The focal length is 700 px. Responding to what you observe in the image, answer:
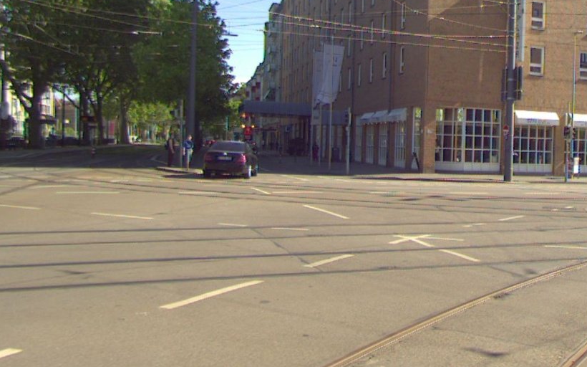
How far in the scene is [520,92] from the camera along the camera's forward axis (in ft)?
137

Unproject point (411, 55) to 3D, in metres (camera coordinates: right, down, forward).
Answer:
(7.12, -7.45, 41.90)

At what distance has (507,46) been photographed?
121ft

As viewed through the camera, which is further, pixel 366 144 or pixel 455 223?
pixel 366 144

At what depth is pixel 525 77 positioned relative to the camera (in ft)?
137

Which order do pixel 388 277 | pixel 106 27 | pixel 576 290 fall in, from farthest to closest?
pixel 106 27, pixel 388 277, pixel 576 290

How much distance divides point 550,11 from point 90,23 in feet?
126

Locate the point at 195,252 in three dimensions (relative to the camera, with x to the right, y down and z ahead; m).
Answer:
(-1.27, 0.90, 10.07)

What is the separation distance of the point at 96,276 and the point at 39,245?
8.31 ft

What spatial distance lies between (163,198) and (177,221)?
17.9ft

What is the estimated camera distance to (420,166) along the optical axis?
40.3 metres

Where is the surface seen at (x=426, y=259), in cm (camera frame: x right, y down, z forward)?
(182, 101, 956)

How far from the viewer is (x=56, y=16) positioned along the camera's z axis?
56952 millimetres

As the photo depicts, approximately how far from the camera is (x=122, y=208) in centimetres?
1615

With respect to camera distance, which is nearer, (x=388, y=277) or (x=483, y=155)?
(x=388, y=277)

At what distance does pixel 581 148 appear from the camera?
43154 mm

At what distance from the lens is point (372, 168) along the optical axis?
146ft

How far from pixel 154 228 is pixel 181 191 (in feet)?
27.3

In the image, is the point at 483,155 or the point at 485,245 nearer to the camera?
the point at 485,245

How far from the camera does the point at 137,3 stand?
59.6m

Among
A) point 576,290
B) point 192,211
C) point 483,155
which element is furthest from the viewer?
point 483,155

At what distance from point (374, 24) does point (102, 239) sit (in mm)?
41990

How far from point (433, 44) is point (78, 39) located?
31936mm
